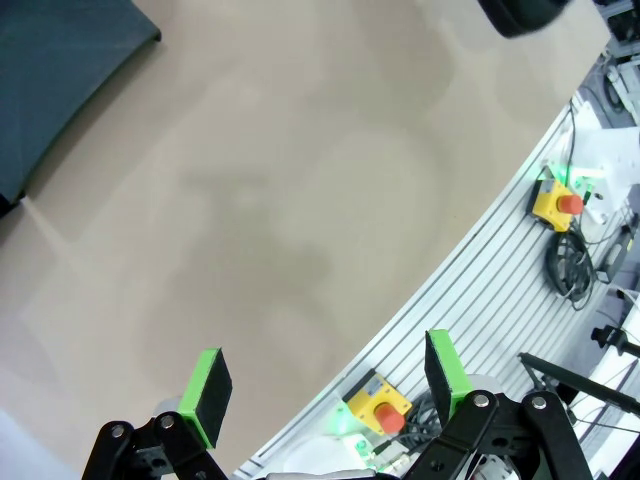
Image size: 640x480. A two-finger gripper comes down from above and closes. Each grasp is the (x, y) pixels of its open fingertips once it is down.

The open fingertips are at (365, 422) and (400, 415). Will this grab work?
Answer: Yes

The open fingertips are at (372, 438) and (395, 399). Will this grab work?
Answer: Yes

